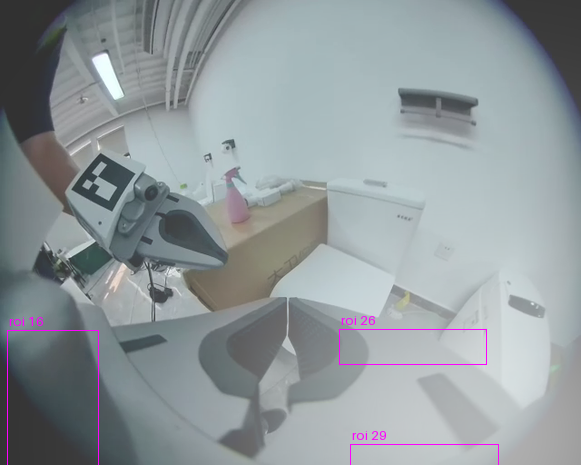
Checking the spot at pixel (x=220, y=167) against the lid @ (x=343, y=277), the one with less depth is the lid @ (x=343, y=277).
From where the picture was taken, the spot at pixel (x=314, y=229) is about 63.6 centimetres away.
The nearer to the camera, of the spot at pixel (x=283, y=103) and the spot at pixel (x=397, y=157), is the spot at pixel (x=397, y=157).
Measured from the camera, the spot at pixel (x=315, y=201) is 58.9 centimetres away.
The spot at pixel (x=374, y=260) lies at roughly 50.8 centimetres from the camera.
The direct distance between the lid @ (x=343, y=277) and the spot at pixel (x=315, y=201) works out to 33.8 centimetres.
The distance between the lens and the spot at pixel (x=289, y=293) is 46.8 centimetres.
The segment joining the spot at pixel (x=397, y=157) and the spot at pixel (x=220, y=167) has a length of 236.5 centimetres.
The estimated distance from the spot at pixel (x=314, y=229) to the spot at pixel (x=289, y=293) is 31.3 centimetres.
